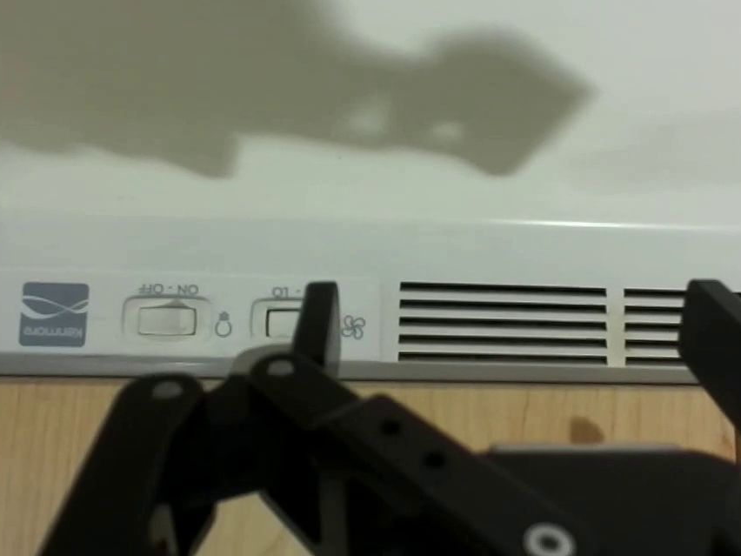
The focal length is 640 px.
**Would pushing the fan switch at x=281, y=323 to the left, as seen from the camera, move it toward the logo badge? Answer in JSON.**
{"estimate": "yes"}

**If the arm must grab whichever item is horizontally nearer the right edge of the image, which does it take, the logo badge or the fan switch at x=281, y=323? Answer in JSON.**
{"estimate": "the fan switch"}

**Sweeping sideways from the photo's centre, which direction gets you to the edge without ever passing the light switch at x=165, y=320, left or right? Answer in JSON.**
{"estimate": "right"}

